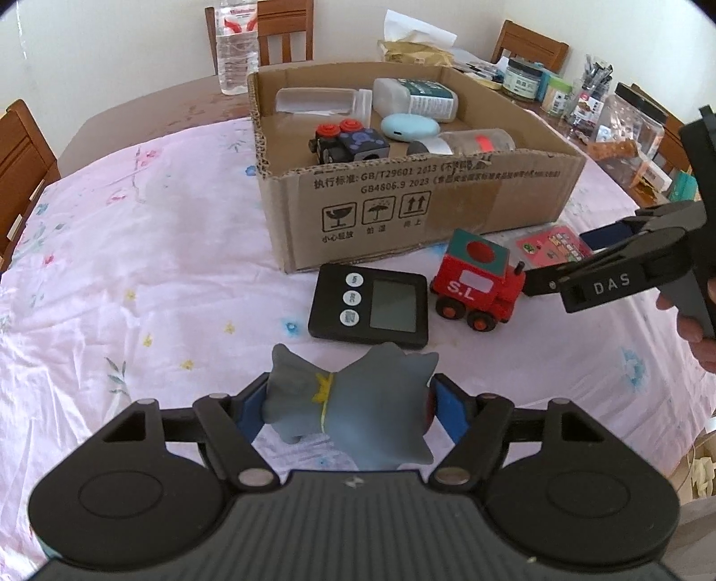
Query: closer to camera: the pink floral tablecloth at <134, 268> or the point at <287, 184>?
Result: The point at <287, 184>
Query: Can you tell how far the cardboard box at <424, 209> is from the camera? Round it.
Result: Approximately 20 centimetres
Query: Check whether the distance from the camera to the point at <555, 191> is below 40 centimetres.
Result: Yes
